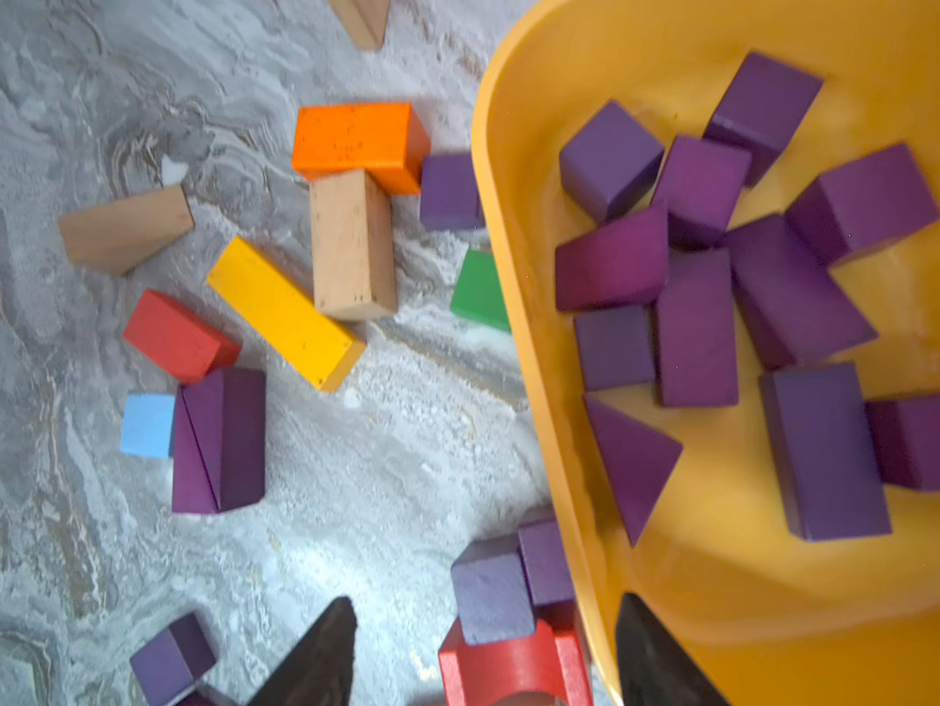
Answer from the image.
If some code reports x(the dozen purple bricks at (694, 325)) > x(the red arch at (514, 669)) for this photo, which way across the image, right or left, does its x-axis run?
Right.
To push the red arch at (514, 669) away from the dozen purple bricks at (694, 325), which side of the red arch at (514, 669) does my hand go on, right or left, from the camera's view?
Right.
